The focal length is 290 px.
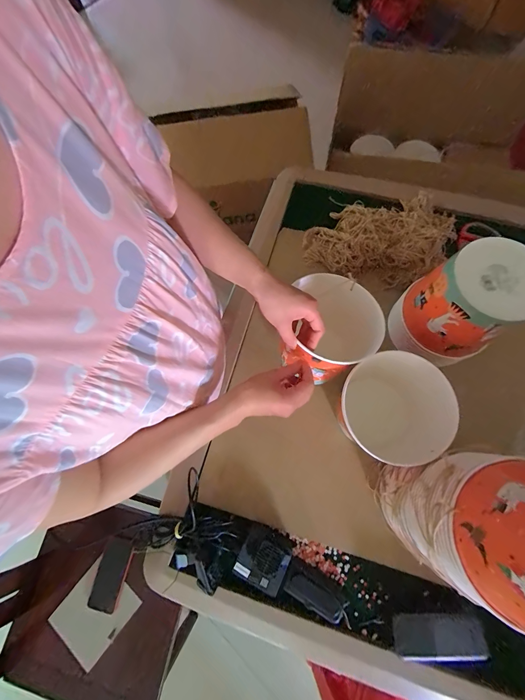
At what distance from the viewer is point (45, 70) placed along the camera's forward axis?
185 mm

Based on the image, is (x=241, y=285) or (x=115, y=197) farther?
(x=241, y=285)

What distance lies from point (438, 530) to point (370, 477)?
18.6 cm

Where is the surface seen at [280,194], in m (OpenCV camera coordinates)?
(0.047, -0.402, 0.756)

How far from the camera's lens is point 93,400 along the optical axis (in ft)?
0.825

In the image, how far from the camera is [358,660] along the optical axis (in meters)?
0.453

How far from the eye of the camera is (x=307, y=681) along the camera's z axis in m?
1.076

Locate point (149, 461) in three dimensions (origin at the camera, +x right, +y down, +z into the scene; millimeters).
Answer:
(-138, 136, 357)

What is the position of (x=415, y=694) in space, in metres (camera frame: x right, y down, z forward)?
(0.236, 0.530, 0.449)

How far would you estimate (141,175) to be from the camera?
29.7cm

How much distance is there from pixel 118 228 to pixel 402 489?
0.473m

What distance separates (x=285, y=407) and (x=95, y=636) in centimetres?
86.9

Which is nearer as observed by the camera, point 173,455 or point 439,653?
point 173,455

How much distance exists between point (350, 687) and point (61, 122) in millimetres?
1194

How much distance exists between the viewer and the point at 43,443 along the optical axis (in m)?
0.239

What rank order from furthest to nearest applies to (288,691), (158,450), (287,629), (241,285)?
1. (288,691)
2. (287,629)
3. (241,285)
4. (158,450)

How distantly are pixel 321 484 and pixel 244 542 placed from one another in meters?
0.161

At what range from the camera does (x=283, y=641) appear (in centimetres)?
45.8

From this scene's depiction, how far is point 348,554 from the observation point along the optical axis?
50.0cm

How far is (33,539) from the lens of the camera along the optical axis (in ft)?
2.617

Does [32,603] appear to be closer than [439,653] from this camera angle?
No

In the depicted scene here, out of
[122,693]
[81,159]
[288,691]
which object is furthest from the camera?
[288,691]

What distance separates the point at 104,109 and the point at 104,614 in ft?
3.525
